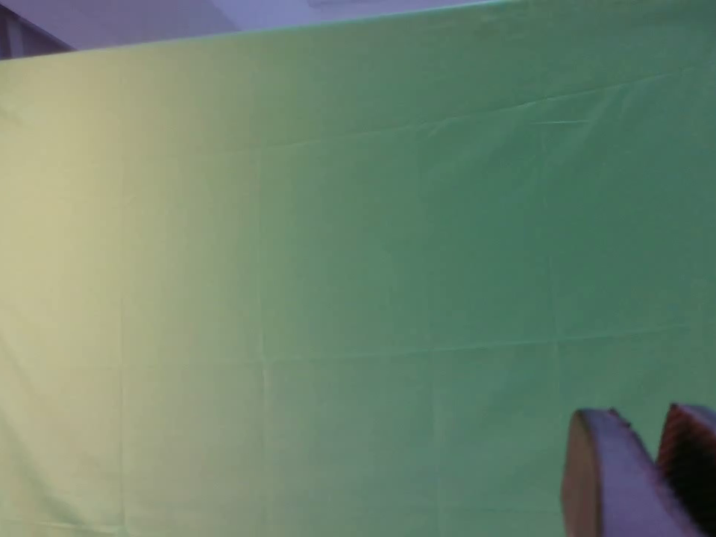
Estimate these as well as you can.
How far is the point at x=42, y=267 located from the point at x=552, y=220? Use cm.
56.1 cm
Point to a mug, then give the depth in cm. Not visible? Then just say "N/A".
N/A
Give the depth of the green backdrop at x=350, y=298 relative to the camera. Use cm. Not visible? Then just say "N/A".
67.0 cm
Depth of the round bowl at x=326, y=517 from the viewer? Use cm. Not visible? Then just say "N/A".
N/A
